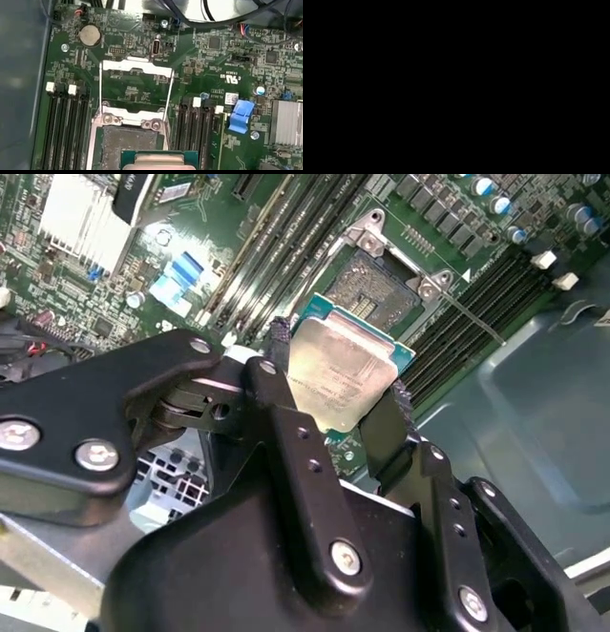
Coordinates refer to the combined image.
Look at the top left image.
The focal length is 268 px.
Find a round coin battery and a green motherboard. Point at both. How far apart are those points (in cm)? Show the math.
Round coin battery: at (88, 34), depth ≈ 25.9 cm
Green motherboard: at (232, 61), depth ≈ 26.4 cm
Difference across the image ≈ 14.4 cm
Depth difference = 26.4 − 25.9 = 0.5 cm
Total distance = √(difference across the image² + depth difference²) = √(14.4² + 0.5²) = 14.4 cm
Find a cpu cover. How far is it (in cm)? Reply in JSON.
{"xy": [134, 66], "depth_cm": 26.1}
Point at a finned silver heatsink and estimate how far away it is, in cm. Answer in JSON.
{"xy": [296, 123], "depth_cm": 24.9}
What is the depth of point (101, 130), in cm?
25.5
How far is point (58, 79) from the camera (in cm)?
26.1
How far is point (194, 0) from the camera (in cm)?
28.2
